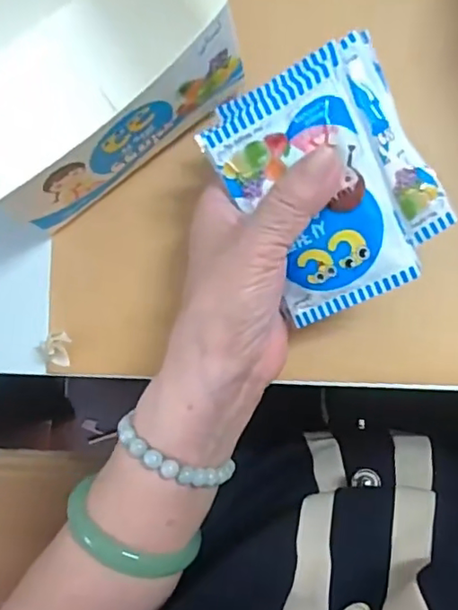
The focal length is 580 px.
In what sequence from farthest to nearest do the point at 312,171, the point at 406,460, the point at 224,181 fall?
the point at 406,460, the point at 224,181, the point at 312,171

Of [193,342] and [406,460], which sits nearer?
[193,342]

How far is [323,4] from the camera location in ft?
1.157

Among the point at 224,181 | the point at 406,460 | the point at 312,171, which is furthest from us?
the point at 406,460

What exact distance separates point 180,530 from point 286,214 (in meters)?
0.172

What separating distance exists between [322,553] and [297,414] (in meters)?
0.212

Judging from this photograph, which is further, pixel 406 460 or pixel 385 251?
pixel 406 460

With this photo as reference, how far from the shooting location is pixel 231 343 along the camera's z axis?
265mm

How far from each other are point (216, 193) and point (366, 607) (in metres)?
0.215

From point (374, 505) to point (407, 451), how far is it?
0.080m

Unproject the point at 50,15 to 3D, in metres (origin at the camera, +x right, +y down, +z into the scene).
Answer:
(-0.098, -0.159, 0.340)

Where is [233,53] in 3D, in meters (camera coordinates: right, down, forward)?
(0.002, -0.126, 0.308)

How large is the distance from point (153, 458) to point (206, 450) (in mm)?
29

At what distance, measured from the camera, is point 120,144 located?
0.299m

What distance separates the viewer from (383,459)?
15.45 inches

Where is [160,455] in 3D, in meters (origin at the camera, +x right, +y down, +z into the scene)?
(-0.034, 0.074, 0.279)

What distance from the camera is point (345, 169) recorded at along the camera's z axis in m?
0.273

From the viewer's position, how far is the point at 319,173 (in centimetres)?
26.4

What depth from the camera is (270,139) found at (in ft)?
0.916

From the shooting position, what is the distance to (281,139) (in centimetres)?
27.9

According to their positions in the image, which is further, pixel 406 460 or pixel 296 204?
pixel 406 460

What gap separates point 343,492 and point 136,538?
132 mm

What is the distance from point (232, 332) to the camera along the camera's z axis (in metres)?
0.264
